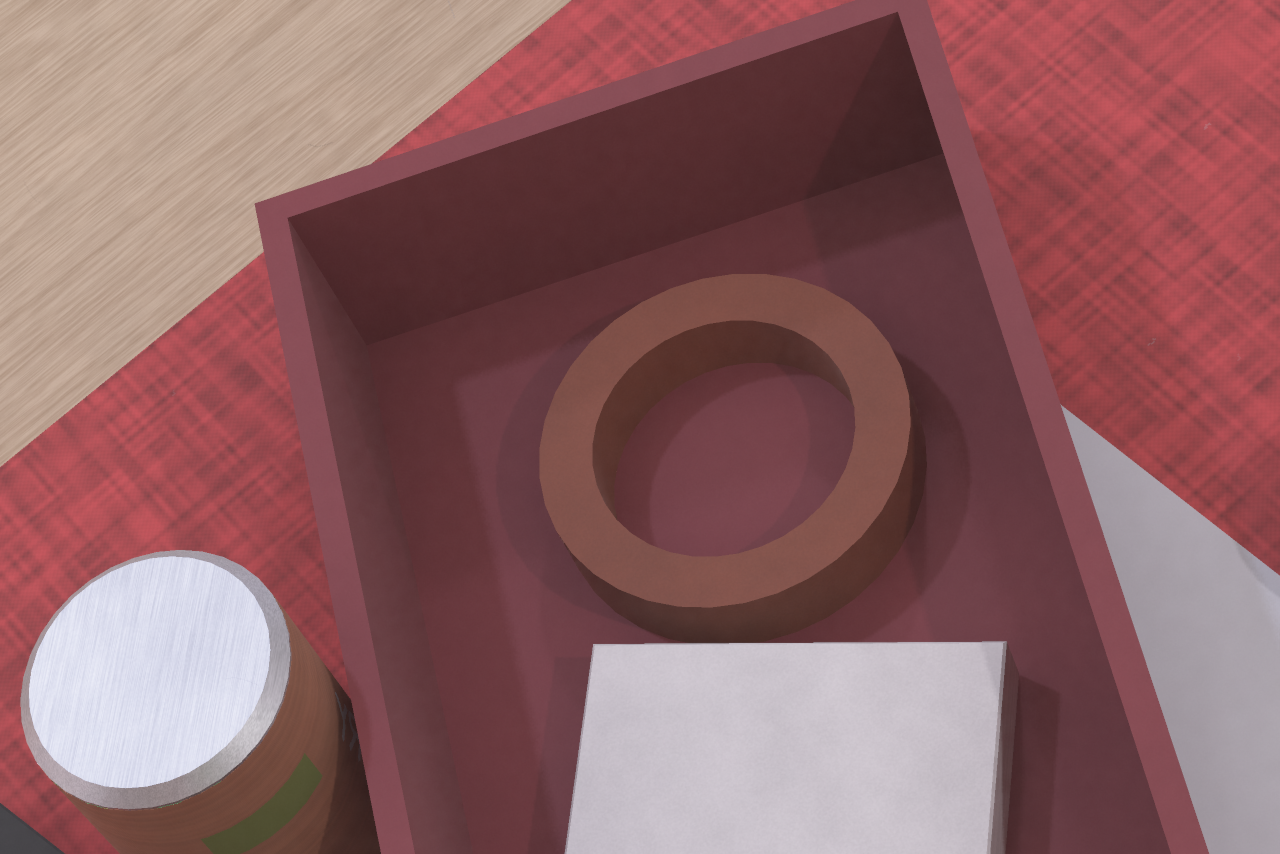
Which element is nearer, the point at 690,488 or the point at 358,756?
the point at 358,756

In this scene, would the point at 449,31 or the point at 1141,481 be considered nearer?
the point at 1141,481

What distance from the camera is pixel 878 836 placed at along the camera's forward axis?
3.218ft

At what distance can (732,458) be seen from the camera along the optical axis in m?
1.075

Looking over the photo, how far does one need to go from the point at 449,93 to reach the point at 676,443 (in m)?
0.975

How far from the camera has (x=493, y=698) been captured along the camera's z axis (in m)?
1.056

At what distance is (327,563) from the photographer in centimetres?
100.6

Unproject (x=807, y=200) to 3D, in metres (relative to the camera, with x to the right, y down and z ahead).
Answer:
(0.050, -0.067, 1.112)

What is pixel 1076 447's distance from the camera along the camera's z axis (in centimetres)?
105.1

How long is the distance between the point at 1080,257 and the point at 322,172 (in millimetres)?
995

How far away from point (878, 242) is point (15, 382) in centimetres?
99.9

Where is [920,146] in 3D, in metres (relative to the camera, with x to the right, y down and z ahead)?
(0.083, -0.083, 1.103)

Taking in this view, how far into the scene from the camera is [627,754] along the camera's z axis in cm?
101.2

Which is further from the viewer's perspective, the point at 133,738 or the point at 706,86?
the point at 706,86

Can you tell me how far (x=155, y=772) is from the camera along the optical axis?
947mm

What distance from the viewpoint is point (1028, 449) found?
1051 millimetres

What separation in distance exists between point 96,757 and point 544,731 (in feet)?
0.476

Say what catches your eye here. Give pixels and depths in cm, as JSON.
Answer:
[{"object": "can", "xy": [195, 716], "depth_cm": 95.2}]
